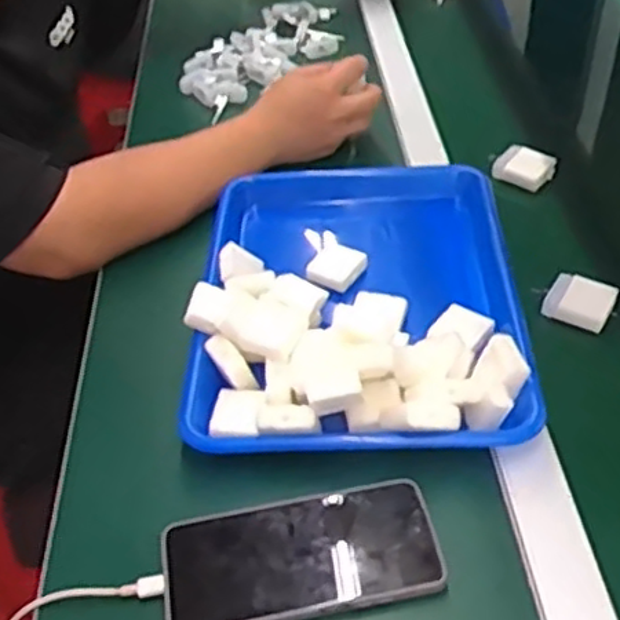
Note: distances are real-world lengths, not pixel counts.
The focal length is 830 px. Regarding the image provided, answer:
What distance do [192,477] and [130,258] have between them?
0.799ft

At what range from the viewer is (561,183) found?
1.528 m

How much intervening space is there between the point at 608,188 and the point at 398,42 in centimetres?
61.6

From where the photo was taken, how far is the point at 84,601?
0.491 m

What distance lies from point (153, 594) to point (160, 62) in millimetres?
633

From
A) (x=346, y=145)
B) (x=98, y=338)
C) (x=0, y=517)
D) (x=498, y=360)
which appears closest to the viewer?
(x=498, y=360)

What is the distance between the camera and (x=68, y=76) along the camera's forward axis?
0.866 meters

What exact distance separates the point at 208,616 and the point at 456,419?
0.198 m

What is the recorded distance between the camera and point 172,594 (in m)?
0.483

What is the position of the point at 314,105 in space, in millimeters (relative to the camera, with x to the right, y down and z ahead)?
(5, -195, 789)

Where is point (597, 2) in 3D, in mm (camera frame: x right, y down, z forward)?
(480, -514, 1393)

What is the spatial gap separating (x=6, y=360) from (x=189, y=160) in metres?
0.270

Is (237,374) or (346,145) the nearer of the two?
(237,374)

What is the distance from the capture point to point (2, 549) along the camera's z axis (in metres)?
1.020

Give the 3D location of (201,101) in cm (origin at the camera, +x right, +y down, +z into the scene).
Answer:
(-12.1, -23.4, 92.3)

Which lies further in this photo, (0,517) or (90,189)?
(0,517)

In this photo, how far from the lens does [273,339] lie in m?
0.579

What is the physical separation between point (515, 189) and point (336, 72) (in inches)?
8.07

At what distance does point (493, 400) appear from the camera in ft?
1.789

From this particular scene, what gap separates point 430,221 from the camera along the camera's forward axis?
79.1cm

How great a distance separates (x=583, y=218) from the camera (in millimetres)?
1480

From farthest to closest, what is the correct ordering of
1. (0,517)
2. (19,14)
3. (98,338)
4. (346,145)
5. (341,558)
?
(0,517), (346,145), (19,14), (98,338), (341,558)

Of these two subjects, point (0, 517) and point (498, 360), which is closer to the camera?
point (498, 360)
